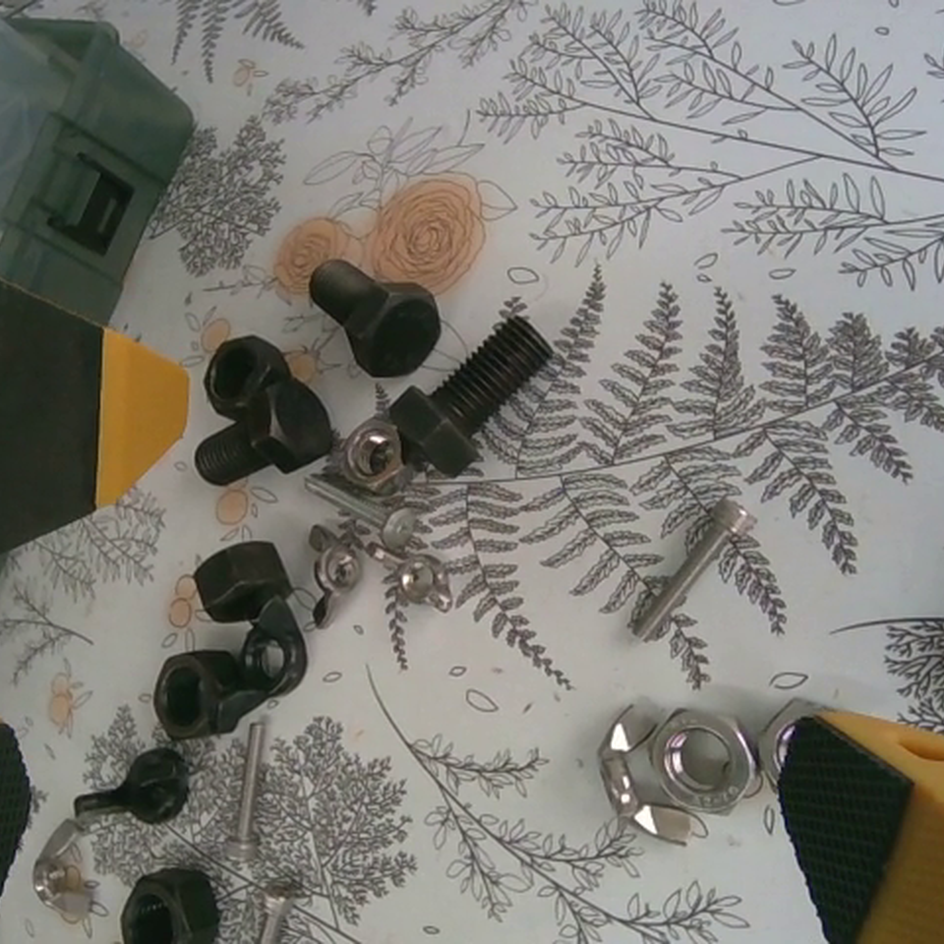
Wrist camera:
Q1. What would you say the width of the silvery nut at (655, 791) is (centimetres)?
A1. 2.8 cm.

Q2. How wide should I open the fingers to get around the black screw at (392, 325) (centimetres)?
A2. 2.2 cm.

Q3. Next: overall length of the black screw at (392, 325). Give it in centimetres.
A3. 3.7 cm.

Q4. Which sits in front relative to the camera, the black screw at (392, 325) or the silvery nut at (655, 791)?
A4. The silvery nut.

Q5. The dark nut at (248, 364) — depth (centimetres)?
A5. 23.4 cm.

